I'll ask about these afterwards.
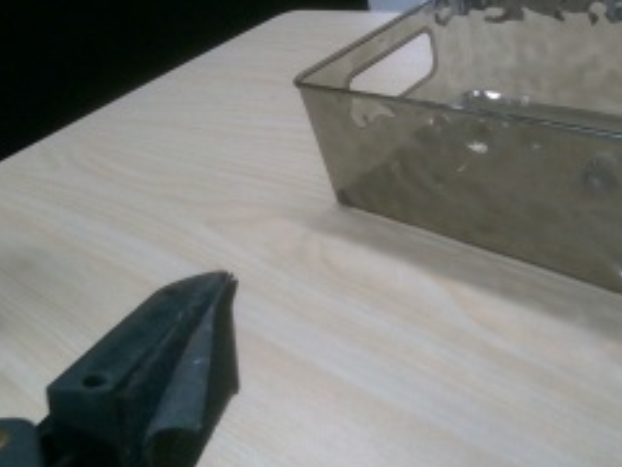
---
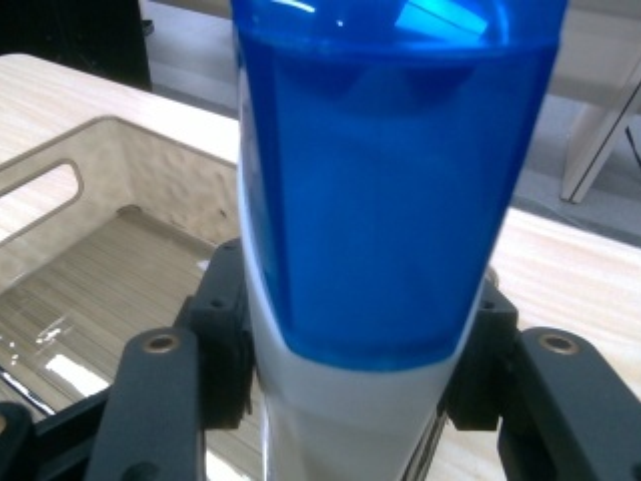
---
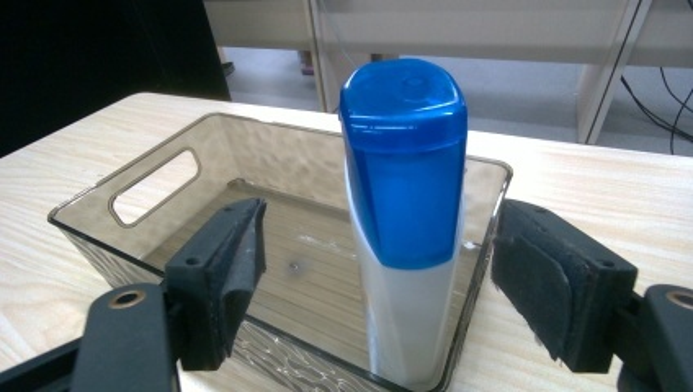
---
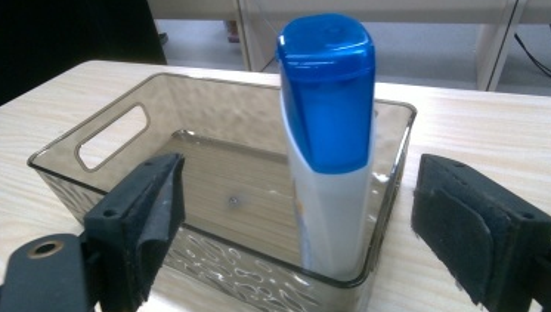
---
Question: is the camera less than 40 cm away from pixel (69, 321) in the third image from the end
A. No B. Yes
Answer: B

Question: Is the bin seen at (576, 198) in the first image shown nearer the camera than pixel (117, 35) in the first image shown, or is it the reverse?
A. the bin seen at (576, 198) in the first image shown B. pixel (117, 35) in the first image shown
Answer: A

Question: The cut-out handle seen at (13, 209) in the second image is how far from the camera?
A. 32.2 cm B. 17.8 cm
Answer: A

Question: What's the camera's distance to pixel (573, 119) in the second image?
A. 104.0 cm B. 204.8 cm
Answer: B

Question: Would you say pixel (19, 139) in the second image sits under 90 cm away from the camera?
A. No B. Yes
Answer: B

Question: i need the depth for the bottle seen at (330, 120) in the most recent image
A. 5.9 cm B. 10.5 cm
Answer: B

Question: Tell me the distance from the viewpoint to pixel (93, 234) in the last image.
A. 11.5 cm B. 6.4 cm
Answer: B

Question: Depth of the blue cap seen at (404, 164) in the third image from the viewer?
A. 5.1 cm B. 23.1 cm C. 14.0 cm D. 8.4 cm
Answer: D

